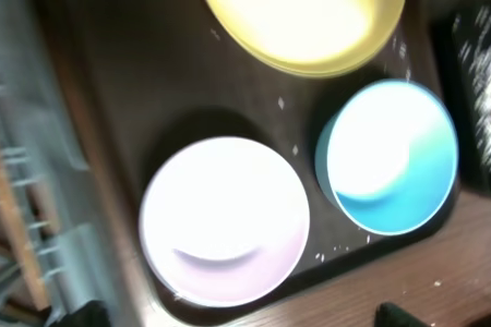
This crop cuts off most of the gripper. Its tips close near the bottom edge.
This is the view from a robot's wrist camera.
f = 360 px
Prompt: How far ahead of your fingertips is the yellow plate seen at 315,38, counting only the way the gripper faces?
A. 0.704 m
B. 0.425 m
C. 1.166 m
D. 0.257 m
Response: D

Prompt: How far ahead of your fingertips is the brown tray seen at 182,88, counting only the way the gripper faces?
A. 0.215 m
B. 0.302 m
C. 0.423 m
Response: A

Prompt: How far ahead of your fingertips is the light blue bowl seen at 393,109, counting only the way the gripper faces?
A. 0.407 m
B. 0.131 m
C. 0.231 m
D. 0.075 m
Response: C

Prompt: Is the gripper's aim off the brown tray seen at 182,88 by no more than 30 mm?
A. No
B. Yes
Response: A

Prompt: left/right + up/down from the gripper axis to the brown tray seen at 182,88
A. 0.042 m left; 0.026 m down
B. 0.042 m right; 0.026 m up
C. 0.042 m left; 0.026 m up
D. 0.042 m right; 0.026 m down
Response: C

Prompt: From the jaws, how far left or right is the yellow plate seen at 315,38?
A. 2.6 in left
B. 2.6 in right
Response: B

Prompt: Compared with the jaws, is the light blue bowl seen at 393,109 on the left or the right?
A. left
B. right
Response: B

